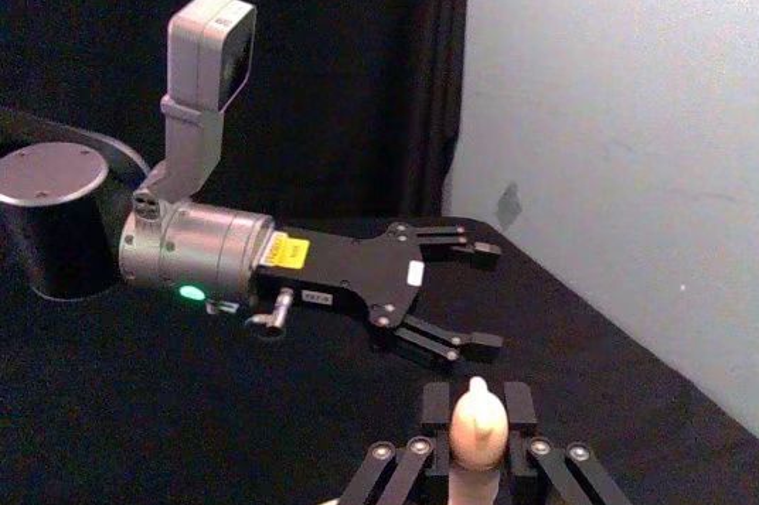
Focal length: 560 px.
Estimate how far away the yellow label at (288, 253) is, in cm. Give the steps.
True span ≈ 2.3 cm
Endpoints: (268, 247), (305, 258)
Span in pixels = √((305 - 268)² + (258 - 247)²) = 39 px
Depth = focal length · true span / span in pixels = 560 · 2.3 / 39 = 33.0 cm
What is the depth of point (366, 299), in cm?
32.0
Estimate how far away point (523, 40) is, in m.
0.76
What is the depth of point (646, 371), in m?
0.51
